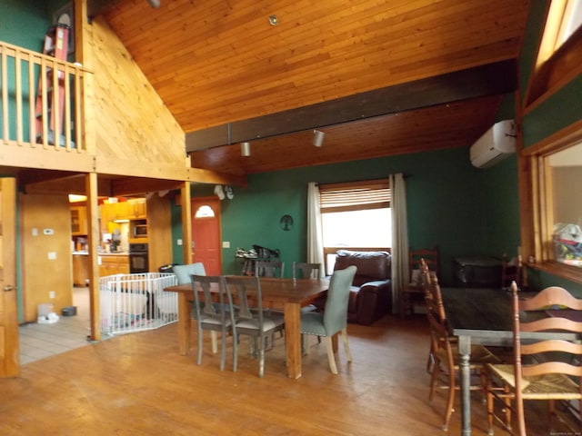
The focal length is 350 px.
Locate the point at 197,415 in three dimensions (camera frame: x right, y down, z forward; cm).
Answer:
(-69, 146, 259)

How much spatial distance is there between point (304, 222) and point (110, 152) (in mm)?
3259

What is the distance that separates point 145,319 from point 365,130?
4155mm

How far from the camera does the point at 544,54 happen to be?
2838 mm

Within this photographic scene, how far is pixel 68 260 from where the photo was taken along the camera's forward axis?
6020 mm

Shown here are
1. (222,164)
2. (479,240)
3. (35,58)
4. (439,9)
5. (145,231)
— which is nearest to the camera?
(439,9)

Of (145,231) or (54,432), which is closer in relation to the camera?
(54,432)

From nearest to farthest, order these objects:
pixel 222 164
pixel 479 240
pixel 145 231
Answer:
pixel 479 240 < pixel 222 164 < pixel 145 231

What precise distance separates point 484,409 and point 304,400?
1.33 metres

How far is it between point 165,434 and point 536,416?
8.39ft

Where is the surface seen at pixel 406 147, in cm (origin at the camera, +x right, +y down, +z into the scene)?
(174, -106, 530)

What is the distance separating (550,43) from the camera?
109 inches

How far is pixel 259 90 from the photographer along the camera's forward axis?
14.8 feet

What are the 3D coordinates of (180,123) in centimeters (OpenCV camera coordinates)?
(-174, -150, 553)

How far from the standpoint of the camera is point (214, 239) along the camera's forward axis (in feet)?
24.2

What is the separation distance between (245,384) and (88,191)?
121 inches

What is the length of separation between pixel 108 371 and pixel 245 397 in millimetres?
1540

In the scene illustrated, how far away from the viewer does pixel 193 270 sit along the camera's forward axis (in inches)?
173

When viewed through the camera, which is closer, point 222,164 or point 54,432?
point 54,432

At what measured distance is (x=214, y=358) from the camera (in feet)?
12.2

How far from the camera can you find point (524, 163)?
11.0 ft

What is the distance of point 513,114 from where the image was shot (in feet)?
11.8

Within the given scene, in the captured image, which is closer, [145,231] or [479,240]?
[479,240]
